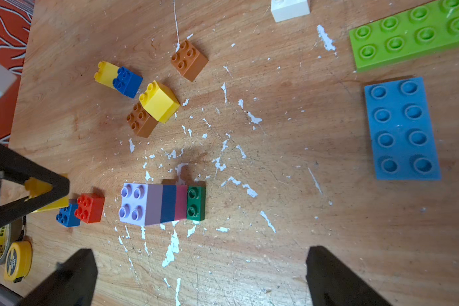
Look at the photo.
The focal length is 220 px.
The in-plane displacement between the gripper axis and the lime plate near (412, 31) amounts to 15.0cm to the right and 7.7cm up.
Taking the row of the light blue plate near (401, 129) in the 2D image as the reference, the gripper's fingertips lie below it.
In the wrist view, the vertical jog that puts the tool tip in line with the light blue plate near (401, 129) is 2.2cm up.
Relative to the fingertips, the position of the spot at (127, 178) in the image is higher.
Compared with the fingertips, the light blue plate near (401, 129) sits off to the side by 13.5cm to the right.
